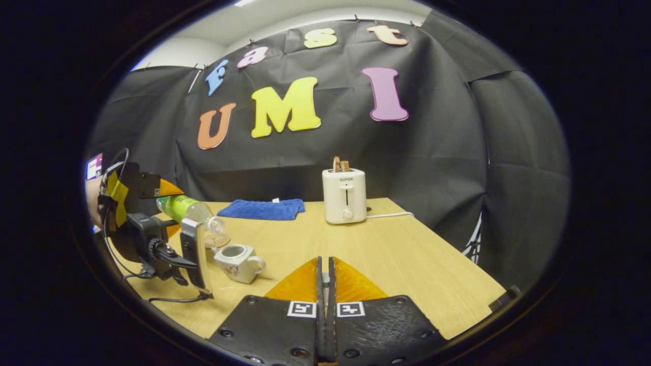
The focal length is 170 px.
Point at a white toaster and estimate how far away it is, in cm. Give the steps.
Position in the image: (344, 195)
Edges: (323, 197), (365, 194)
Size in pixels = sqrt((365 - 323)^2 + (197 - 194)^2) = 42 px
Physical size: about 12.1 cm
Depth = focal length * physical size / size in pixels = 170 * 12.1 / 42 = 49.0 cm
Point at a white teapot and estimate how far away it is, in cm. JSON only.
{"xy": [236, 260], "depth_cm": 21.2}
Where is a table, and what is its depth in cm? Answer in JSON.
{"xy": [407, 253], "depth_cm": 29.2}
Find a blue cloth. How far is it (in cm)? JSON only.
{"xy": [262, 209], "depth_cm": 64.3}
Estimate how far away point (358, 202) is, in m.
0.475
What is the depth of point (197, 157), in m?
0.883
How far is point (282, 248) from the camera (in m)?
0.363
